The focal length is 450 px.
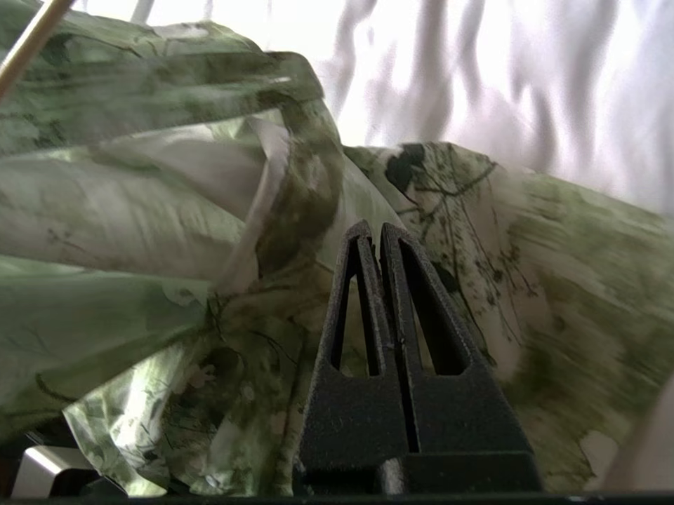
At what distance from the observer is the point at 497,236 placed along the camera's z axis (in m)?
0.242

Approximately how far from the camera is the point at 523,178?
0.231 m

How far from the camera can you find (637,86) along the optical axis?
7.82 inches

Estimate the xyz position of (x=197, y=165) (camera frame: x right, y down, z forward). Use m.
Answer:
(-0.053, -0.033, 0.171)

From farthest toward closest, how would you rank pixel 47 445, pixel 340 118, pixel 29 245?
pixel 47 445 > pixel 340 118 > pixel 29 245

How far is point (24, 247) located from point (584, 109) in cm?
23.9

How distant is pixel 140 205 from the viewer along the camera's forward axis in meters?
0.160

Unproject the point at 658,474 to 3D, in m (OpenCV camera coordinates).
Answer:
(0.162, 0.112, 0.220)

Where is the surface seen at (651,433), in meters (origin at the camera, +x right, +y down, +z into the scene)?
(0.157, 0.091, 0.219)

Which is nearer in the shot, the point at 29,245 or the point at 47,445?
the point at 29,245

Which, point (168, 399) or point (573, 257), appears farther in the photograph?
point (168, 399)

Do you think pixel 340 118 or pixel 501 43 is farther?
pixel 340 118

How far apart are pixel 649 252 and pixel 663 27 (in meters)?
0.098

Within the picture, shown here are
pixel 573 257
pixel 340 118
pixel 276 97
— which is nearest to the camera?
pixel 276 97

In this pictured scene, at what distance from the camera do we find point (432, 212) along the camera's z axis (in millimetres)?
253

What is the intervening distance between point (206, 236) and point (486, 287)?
0.155 m

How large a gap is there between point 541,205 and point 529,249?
2.3 centimetres

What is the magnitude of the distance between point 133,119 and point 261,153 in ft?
0.162

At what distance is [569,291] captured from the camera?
22.7 centimetres

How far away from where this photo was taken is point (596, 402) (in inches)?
9.01

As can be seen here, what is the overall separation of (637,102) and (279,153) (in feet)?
0.535

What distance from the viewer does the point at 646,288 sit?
20.7cm

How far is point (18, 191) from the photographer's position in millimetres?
148
